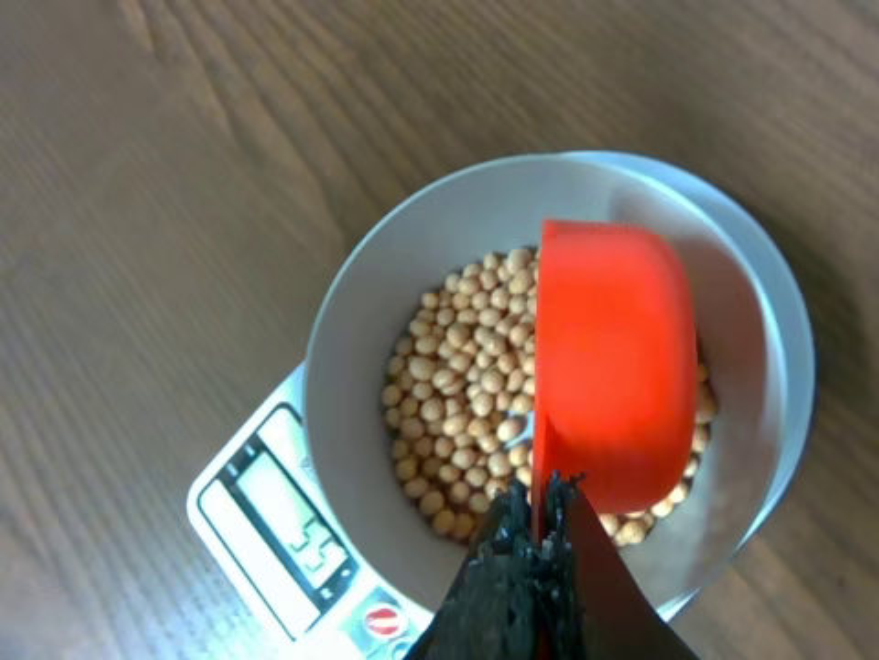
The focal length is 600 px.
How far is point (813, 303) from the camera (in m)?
0.22
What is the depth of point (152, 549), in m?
0.24
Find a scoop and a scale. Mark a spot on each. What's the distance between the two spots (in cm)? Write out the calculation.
Scoop: pixel (614, 312), depth ≈ 10.6 cm
Scale: pixel (321, 604), depth ≈ 20.8 cm
Gap across the image ≈ 13.3 cm
Depth gap = 20.8 - 10.6 = 10.2 cm
Total distance = sqrt(gap across the image^2 + depth gap^2) = sqrt(13.3^2 + 10.2^2) = 16.8 cm
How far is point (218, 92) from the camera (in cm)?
28.6
